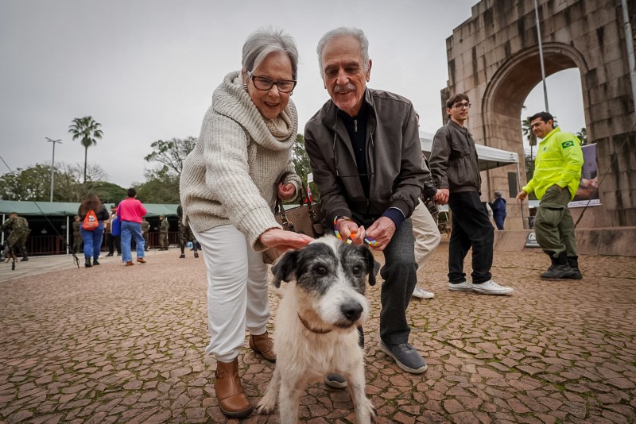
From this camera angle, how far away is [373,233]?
2.22 m

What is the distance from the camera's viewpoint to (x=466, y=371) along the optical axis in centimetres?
243

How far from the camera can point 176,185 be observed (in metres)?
39.2

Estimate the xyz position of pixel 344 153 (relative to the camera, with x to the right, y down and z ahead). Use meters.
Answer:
(0.25, -0.54, 2.68)

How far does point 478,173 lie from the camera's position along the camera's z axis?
4789 mm

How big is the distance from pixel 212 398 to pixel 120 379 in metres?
0.98

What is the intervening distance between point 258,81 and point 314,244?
131 centimetres

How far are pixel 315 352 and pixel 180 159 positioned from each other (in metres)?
45.7

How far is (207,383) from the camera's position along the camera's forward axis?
96.7 inches

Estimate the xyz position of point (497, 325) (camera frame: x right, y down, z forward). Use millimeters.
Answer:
(2070, 1317, 3348)

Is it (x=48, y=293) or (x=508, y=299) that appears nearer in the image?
(x=508, y=299)

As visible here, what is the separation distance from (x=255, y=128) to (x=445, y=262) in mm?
7558

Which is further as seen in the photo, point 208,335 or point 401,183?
point 208,335

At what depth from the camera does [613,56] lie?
38.2 ft

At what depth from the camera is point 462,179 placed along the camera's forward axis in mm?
4527

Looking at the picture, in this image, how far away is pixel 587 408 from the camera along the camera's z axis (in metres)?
1.89

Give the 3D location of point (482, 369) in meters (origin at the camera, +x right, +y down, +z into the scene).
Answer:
(1.38, 1.33, 2.44)

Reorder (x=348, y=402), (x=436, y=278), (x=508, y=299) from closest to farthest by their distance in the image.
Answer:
(x=348, y=402) < (x=508, y=299) < (x=436, y=278)

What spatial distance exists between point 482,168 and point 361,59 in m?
14.5

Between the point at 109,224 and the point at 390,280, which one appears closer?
the point at 390,280

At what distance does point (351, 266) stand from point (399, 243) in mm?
737

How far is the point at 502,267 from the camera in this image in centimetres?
699

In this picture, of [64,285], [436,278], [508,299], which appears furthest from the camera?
[64,285]
